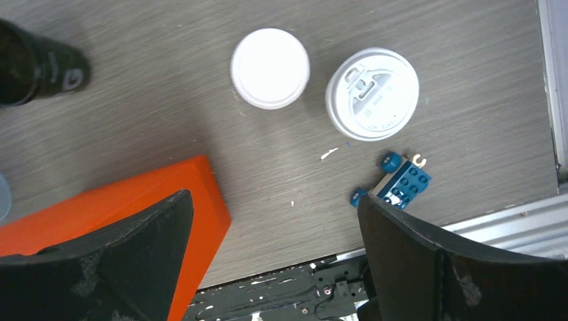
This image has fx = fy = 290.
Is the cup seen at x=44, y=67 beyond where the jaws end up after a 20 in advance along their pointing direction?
No.
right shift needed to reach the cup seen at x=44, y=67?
No.
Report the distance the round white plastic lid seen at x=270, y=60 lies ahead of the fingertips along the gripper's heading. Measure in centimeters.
23.6
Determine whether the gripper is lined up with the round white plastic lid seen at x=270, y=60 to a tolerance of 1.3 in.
No.
